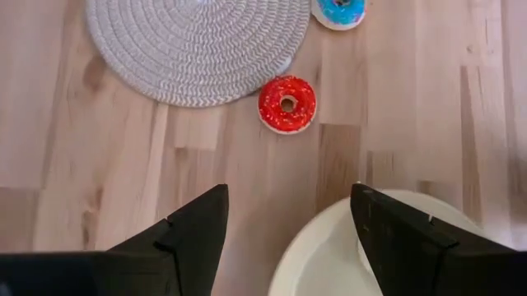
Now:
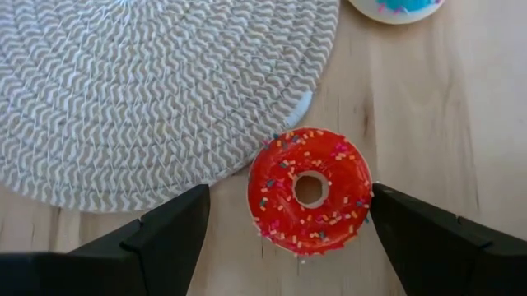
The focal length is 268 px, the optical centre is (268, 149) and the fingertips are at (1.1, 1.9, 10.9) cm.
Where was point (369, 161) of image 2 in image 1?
[316, 94]
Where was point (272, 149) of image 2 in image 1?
[273, 81]
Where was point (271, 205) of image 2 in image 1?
[269, 104]
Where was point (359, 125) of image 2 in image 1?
[313, 78]
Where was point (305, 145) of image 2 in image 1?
[289, 81]
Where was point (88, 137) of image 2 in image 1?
[178, 68]
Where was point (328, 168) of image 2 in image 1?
[297, 94]
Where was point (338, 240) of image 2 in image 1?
[297, 124]
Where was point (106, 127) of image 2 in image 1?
[187, 64]
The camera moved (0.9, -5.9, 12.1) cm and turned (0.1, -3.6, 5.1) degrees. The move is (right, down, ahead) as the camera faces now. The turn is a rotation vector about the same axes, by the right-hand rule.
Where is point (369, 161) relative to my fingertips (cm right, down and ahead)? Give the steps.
Same point in image 1: (316, 94)
Lens distortion: small
With the camera's turn undone = (316, 94) rotated by (-0.1, 3.6, -5.1) degrees = (328, 89)
Disparity in y = 89 - 161 = -72 px
Pixels from centre = 89 - 149 = -60 px
Depth = (focal length × move down - pixels from centre × move ahead) / disparity = (268 × (-5.9) - (-60) × 12.1) / (-72) = (-1581.2 - (-726)) / (-72) = -855.2 / (-72) = 11.9 cm
Right of the camera = (x - centre x) × depth / focal length = (369 - 268) × 11.9 / 268 = 4.5 cm
Down from the camera = (y - centre y) × depth / focal length = (161 - 149) × 11.9 / 268 = 0.5 cm
Offset = (right, down, depth) - fingertips = (4.5, 0.5, 11.9) - (1.1, 1.9, 10.9) = (3.4, -1.4, 1.0) cm
Between the fingers? maybe
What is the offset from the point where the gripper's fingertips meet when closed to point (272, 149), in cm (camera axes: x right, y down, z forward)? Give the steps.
Same point in image 1: (273, 81)
Lens distortion: small
With the camera's turn undone = (273, 81) rotated by (-0.1, 3.6, -5.1) degrees = (284, 80)
Disparity in y = 80 - 149 = -69 px
Pixels from centre = 80 - 149 = -69 px
Depth = (focal length × move down - pixels from centre × move ahead) / disparity = (268 × (-5.9) - (-69) × 12.1) / (-69) = (-1581.2 - (-834.9)) / (-69) = -746.3 / (-69) = 10.8 cm
Right of the camera = (x - centre x) × depth / focal length = (272 - 268) × 10.8 / 268 = 0.2 cm
Down from the camera = (y - centre y) × depth / focal length = (149 - 149) × 10.8 / 268 = 0.0 cm
Offset = (right, down, depth) - fingertips = (0.2, 0.0, 10.8) - (1.1, 1.9, 10.9) = (-0.9, -1.9, -0.1) cm
Between the fingers? maybe
